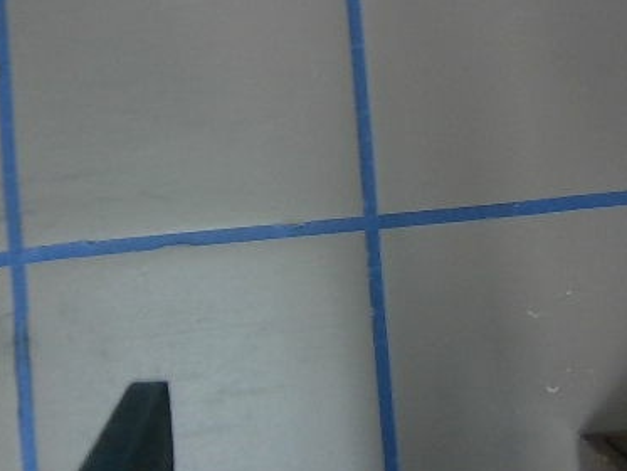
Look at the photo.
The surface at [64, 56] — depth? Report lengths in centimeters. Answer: 50.6 cm
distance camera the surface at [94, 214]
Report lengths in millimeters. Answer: 510 mm
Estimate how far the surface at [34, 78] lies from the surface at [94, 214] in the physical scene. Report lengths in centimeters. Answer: 9.7 cm
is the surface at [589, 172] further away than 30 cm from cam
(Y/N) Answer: Y
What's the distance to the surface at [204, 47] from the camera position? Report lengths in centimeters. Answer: 50.9 cm
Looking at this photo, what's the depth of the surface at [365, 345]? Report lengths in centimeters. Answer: 51.9 cm
